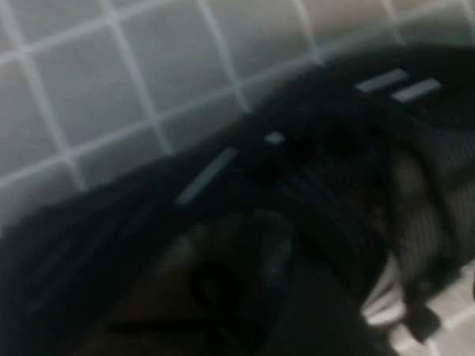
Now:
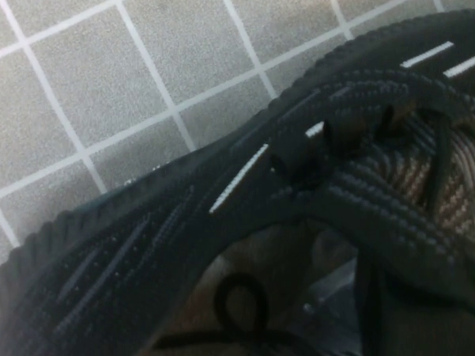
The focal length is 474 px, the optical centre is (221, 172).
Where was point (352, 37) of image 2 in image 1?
[320, 62]
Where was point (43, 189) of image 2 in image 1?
[27, 186]
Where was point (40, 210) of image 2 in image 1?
[23, 205]
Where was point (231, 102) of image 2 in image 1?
[209, 115]
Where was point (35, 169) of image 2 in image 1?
[21, 167]
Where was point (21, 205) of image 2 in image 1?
[5, 200]
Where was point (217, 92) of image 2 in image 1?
[197, 104]
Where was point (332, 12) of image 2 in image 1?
[305, 38]
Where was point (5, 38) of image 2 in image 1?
[5, 46]
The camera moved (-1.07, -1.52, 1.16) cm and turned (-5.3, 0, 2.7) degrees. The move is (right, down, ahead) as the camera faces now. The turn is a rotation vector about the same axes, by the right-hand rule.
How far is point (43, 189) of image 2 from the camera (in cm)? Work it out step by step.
Match in image 1: (27, 186)
Lens distortion: small
Without the rotation = (27, 186) rotated by (5.3, 0, -2.7) degrees = (27, 151)
Shift in y = 151 - 189 = -38 px
Pixels from centre = 151 - 172 = -21 px
Depth = (focal length * move down - pixels from centre * move ahead) / shift = (474 * (-1.52) - (-21) * 1.16) / (-38) = (-720.48 - (-24.36)) / (-38) = -696.12 / (-38) = 18.3 cm
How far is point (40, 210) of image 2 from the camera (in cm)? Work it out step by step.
Match in image 1: (23, 205)
Lens distortion: small
Without the rotation = (23, 205) rotated by (5.3, 0, -2.7) degrees = (24, 170)
Shift in y = 170 - 210 = -40 px
Pixels from centre = 170 - 172 = -2 px
Depth = (focal length * move down - pixels from centre * move ahead) / shift = (474 * (-1.52) - (-2) * 1.16) / (-40) = (-720.48 - (-2.32)) / (-40) = -718.16 / (-40) = 18.0 cm
